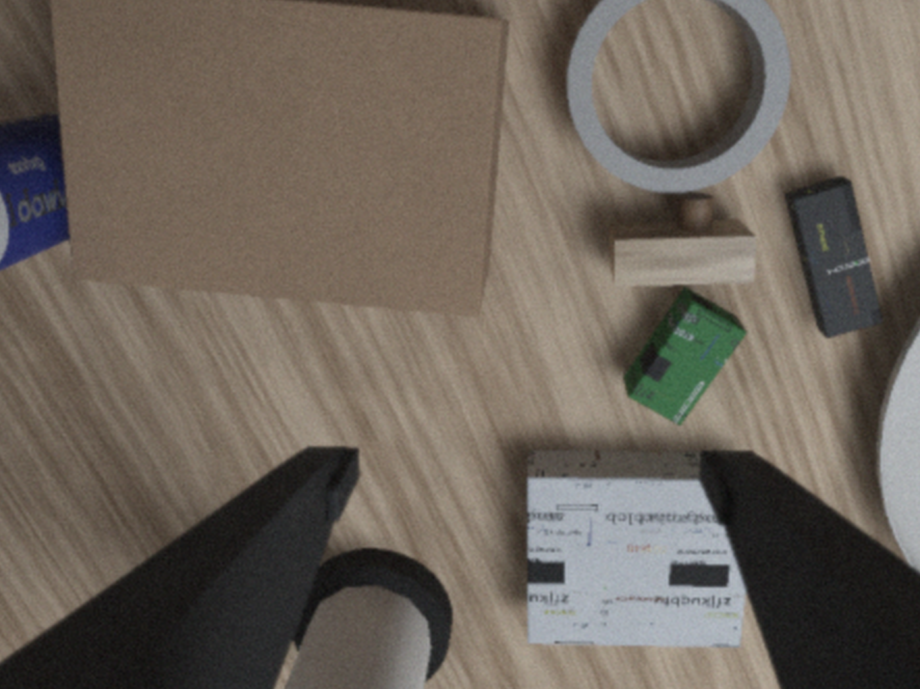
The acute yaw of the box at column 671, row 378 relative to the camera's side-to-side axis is 61°.
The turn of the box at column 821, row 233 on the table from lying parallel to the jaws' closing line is 71°.
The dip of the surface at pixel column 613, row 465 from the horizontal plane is 90°.
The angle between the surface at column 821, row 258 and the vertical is 89°.
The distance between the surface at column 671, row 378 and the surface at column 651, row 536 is 0.087 meters.
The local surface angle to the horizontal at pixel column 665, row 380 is 0°.
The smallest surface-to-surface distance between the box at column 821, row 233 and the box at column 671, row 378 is 0.037 meters.
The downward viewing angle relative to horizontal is 68°.
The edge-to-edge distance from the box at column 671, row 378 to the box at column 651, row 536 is 0.027 meters.
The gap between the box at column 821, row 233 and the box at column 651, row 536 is 0.078 meters.
